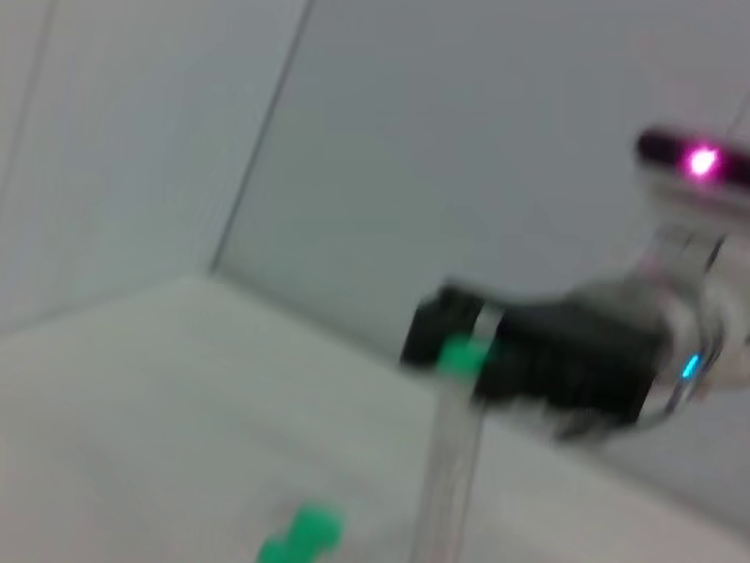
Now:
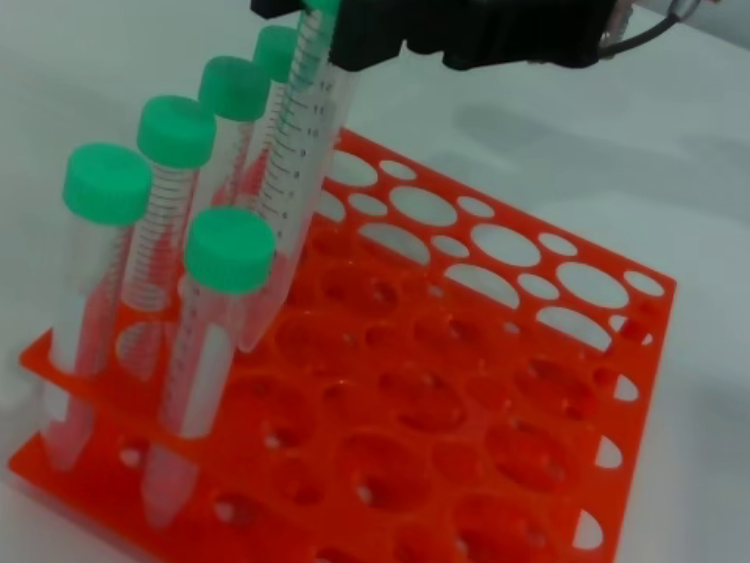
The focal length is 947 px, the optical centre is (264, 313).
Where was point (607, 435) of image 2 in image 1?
out of view
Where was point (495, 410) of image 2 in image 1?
out of view
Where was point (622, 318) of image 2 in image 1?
out of view
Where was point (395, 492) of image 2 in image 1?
out of view
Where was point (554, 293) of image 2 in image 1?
out of view
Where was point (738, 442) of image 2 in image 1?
out of view
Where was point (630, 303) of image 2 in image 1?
out of view
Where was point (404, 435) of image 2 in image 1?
out of view
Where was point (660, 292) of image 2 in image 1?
out of view
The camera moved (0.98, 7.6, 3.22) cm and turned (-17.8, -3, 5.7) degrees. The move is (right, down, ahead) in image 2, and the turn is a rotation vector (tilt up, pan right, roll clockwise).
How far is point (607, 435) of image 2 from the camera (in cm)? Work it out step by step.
Match in image 1: out of view, so can't triangulate
Estimated depth ≈ 29.7 cm
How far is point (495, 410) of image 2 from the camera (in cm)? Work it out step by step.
Match in image 1: out of view, so can't triangulate
Estimated depth ≈ 29.6 cm
